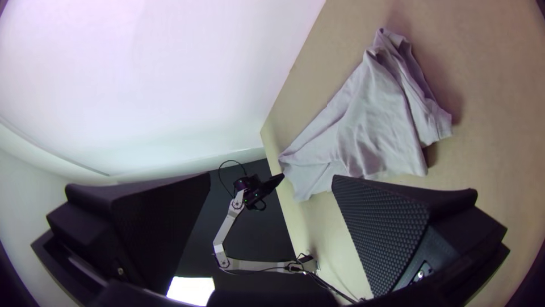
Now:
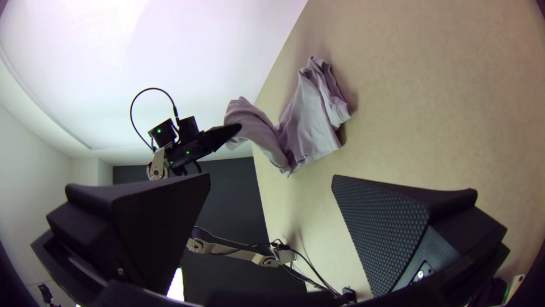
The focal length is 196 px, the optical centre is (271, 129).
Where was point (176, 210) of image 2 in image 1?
on the gripper
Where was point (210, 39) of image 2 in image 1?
[212, 76]
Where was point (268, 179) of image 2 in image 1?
[287, 195]
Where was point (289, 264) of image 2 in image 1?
[313, 272]
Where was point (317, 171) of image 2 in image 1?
[334, 204]
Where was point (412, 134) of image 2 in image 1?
hidden
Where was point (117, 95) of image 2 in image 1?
[127, 134]
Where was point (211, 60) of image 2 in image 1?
[216, 93]
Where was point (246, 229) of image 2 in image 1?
[269, 229]
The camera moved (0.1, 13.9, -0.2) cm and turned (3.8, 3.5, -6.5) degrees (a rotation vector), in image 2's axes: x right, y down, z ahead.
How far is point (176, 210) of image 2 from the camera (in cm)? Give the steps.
In image 1: it moves with the camera, so can't triangulate
Depth by eye ~ 6.9 cm
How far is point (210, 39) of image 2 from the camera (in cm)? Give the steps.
In image 1: (212, 76)
Lens distortion: too large to triangulate
Depth by eye ~ 53.7 cm
